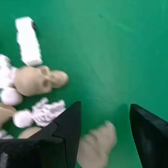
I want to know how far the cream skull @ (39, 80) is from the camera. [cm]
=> 9.6cm
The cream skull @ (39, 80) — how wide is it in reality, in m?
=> 0.019m
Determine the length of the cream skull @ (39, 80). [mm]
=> 35mm
